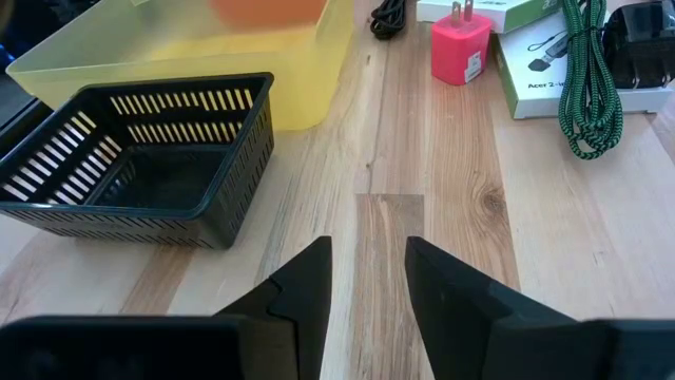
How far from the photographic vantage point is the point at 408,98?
261 mm

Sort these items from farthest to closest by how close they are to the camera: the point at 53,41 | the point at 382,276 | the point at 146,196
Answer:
the point at 53,41, the point at 146,196, the point at 382,276

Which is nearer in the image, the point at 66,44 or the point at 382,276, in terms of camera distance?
the point at 382,276

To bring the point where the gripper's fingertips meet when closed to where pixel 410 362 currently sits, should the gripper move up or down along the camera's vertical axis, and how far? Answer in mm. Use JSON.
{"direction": "down", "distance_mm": 53}

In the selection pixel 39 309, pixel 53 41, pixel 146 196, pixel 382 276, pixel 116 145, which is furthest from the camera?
pixel 53 41

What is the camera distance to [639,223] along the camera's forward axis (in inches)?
6.53

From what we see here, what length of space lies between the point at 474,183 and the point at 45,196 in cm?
26.8

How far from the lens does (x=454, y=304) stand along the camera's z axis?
0.071 meters

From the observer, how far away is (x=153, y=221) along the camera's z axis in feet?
0.505

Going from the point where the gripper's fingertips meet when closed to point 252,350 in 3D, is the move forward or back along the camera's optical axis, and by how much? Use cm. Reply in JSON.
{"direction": "back", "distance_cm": 7.1}

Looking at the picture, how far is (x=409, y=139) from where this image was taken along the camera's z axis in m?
0.232

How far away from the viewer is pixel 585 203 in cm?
17.8

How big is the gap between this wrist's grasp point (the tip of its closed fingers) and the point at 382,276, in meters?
0.067

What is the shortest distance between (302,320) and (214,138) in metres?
0.212

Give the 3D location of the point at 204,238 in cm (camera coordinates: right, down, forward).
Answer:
(-6.8, 2.2, 17.0)

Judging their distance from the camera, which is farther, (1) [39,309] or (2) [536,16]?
(2) [536,16]

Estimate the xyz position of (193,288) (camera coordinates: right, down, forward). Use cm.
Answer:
(-8.0, 5.2, 18.5)

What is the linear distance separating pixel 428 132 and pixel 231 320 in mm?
217

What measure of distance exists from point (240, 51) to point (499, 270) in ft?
1.077

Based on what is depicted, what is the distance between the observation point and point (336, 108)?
0.882 ft

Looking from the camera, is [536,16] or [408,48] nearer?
[536,16]

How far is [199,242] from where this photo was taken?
0.181 metres

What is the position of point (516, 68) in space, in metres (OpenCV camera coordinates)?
(0.122, -0.086, 0.234)

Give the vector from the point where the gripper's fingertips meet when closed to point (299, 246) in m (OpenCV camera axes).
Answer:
(-0.033, 0.011, 0.082)

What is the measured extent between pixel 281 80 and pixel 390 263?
0.435ft

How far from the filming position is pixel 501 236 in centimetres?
17.4

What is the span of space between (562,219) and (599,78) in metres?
0.093
